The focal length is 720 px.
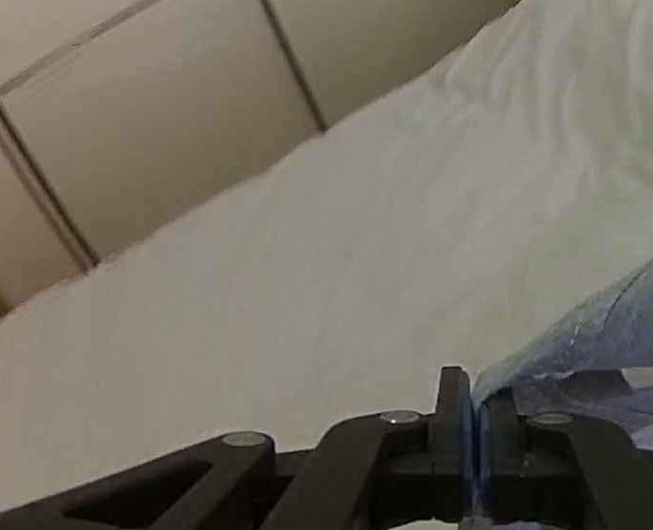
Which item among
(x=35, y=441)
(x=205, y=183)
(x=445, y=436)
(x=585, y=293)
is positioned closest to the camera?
(x=445, y=436)

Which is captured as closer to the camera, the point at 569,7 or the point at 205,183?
the point at 569,7

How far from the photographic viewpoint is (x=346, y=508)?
3.19 inches

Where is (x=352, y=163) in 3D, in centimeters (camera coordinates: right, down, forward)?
(3.6, -14.2, 100.9)

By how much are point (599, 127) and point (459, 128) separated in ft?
0.750

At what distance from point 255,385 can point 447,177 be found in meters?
0.352

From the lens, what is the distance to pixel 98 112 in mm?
1941

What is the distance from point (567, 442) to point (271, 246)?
0.842 meters

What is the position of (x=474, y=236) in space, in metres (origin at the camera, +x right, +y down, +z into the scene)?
(0.158, -0.030, 0.758)

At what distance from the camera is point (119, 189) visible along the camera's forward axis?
2039 mm

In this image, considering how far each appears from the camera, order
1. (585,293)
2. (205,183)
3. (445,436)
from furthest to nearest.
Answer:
(205,183)
(585,293)
(445,436)

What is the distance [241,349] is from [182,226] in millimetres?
355

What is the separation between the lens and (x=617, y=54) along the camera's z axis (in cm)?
81.7

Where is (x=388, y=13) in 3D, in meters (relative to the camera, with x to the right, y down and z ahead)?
(0.169, -0.753, 2.071)

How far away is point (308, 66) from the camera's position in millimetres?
2076

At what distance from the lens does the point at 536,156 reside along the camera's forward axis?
816 mm

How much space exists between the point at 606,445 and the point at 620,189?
66.0 cm

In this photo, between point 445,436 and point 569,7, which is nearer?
point 445,436

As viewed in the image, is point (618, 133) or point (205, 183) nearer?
point (618, 133)

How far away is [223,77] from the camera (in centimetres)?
201.5

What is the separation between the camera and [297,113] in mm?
2126

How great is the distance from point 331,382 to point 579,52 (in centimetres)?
55.2

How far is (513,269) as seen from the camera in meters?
0.688
